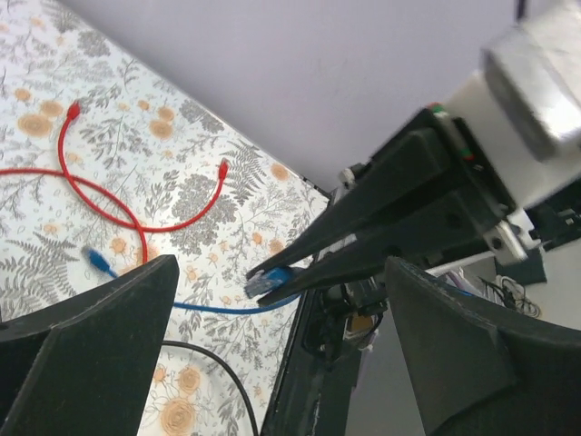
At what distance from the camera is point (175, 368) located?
43.9 cm

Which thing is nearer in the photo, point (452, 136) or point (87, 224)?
point (452, 136)

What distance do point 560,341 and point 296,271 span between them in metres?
0.142

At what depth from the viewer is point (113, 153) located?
538 millimetres

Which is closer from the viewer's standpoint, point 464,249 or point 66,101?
point 464,249

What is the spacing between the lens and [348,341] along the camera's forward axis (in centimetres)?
60.1

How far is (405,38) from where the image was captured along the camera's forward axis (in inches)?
21.71

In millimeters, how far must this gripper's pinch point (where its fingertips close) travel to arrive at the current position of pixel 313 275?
44

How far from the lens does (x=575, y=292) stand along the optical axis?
2.236 metres

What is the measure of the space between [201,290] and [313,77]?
415 mm

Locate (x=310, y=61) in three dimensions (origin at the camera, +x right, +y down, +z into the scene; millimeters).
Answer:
(46, -279, 619)

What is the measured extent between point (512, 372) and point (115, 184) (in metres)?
0.540

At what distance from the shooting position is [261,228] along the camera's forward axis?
626 millimetres

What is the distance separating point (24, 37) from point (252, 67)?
0.364 meters

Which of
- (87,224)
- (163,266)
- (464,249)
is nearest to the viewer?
(163,266)

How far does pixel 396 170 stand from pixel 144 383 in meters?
0.131

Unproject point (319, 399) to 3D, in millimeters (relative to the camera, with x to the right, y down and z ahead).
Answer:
(53, 262, 522)

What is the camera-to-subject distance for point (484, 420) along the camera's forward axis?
7.7cm

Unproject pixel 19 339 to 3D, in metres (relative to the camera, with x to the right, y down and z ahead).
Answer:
(-0.047, 0.021, 0.063)

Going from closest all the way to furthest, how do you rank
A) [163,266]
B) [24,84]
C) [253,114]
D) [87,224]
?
1. [163,266]
2. [87,224]
3. [24,84]
4. [253,114]

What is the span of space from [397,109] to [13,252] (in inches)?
24.09

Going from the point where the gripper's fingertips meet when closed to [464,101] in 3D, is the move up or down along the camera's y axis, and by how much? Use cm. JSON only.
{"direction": "up", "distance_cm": 6.8}

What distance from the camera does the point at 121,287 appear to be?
105 millimetres

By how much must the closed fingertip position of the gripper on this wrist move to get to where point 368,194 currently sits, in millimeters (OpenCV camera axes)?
(43, -31, 24)

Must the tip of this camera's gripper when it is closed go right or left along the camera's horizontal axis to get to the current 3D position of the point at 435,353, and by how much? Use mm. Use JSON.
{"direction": "right", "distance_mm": 44}

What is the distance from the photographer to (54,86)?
53.9cm

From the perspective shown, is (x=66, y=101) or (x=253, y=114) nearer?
(x=66, y=101)
